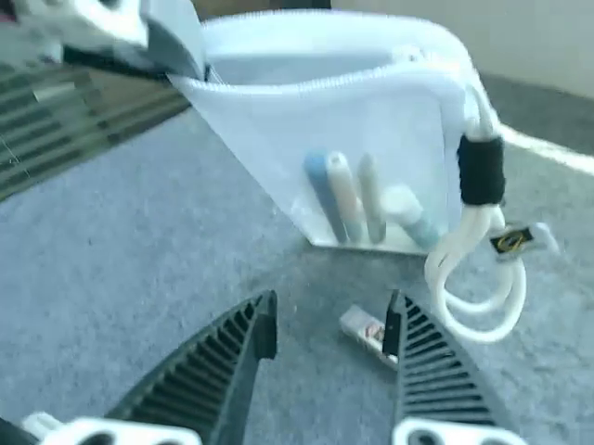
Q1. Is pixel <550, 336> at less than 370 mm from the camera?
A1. yes

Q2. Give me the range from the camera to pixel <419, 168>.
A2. 217 mm

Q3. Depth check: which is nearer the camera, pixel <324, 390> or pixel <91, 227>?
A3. pixel <324, 390>

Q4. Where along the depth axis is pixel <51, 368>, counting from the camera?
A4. 325 mm

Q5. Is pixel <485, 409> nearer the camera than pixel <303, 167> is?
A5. yes

